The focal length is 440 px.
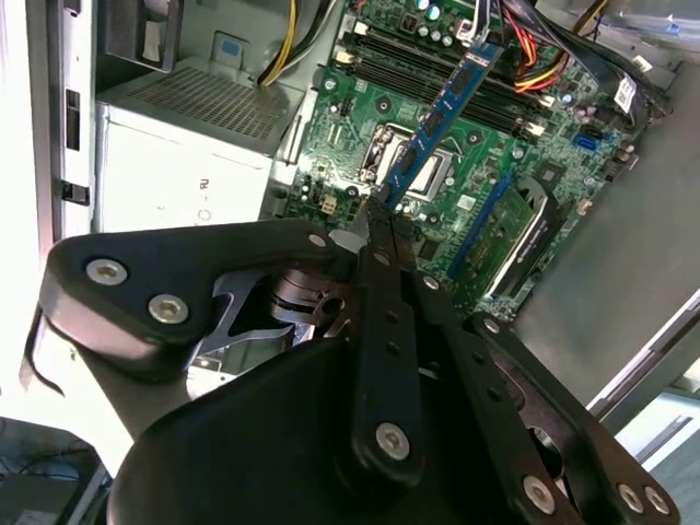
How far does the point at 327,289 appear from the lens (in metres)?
0.12

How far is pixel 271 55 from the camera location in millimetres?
319

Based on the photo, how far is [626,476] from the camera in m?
0.08

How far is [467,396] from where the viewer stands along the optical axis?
81 millimetres

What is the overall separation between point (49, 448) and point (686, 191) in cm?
260.7

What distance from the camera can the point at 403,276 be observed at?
12.8 cm

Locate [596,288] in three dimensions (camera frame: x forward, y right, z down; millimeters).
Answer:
(338, 195, 22)

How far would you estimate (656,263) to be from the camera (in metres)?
0.29

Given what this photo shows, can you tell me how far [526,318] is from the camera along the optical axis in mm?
413

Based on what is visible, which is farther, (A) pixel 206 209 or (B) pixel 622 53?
(B) pixel 622 53

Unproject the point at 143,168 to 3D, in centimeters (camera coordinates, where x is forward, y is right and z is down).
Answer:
(20.8, -9.9, -4.4)

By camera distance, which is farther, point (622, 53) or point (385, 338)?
point (622, 53)

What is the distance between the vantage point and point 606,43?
28.8 centimetres

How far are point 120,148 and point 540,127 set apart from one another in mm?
274

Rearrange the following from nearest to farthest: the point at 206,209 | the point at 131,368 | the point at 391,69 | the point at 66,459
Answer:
1. the point at 131,368
2. the point at 206,209
3. the point at 391,69
4. the point at 66,459

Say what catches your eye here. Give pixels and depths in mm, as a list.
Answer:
- motherboard (361, 131): 337 mm

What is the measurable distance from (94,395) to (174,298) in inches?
0.76
